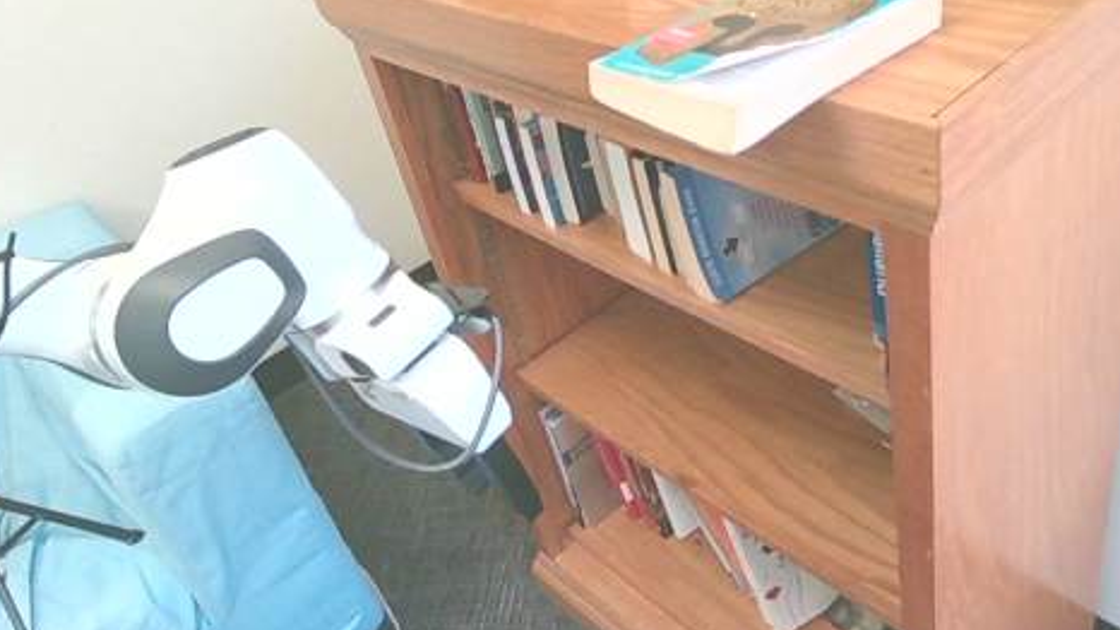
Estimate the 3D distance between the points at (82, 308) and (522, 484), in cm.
31.9
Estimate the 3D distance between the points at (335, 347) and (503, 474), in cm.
15.9
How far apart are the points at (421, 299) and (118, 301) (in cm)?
17.8
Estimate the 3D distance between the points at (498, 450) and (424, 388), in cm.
10.1
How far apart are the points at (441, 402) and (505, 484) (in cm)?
11.4
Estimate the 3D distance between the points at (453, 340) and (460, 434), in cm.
6.3
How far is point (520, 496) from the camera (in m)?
0.719
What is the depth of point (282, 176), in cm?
61.4
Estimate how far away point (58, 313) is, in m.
0.616
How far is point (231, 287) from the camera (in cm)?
57.2
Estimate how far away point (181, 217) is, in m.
0.585
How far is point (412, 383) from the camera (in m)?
0.623
